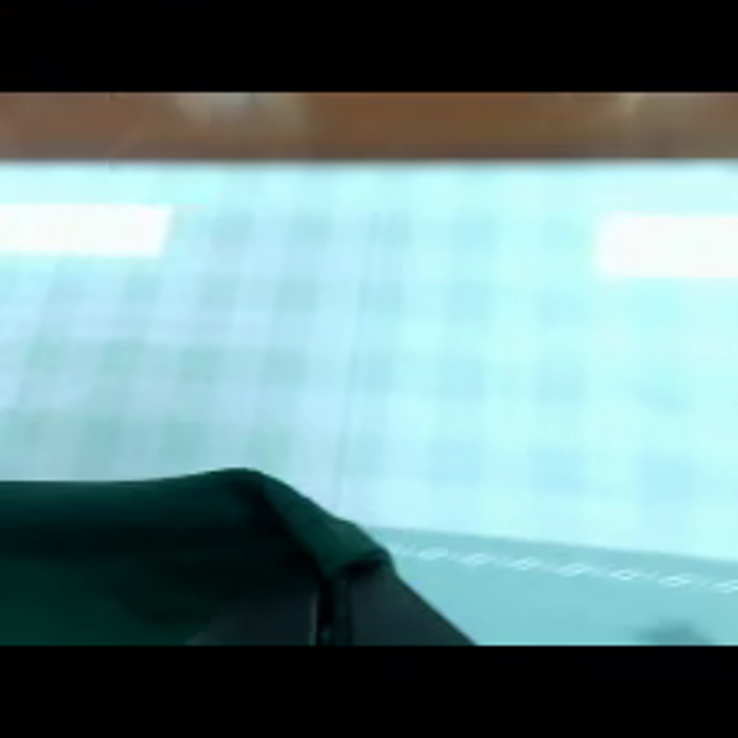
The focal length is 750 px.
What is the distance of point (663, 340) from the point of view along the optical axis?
636 millimetres

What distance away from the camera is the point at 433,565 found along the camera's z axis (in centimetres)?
58.6

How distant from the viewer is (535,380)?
642 mm

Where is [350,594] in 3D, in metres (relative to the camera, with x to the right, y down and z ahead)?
(0.006, 0.038, 0.157)

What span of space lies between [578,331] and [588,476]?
13.2 centimetres

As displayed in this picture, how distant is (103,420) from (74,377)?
0.059 metres

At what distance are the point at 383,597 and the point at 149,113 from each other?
0.775 m

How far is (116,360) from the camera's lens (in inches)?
28.52

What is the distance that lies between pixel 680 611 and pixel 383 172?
1.562 feet

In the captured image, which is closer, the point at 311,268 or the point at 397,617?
the point at 397,617

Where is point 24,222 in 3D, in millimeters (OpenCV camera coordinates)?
(-315, -200, 807)

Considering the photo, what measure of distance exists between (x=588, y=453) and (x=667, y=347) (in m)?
0.117

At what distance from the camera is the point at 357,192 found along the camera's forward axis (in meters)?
0.750

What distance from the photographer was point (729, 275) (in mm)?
650

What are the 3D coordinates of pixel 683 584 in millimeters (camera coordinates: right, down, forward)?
(265, 128, 553)

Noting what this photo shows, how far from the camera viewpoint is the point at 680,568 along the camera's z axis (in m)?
0.558

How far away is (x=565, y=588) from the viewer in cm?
56.3

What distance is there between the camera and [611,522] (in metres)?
0.582

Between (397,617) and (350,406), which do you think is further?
(350,406)

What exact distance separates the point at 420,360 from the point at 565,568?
21.4cm

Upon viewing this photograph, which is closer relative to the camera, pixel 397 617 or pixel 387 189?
pixel 397 617
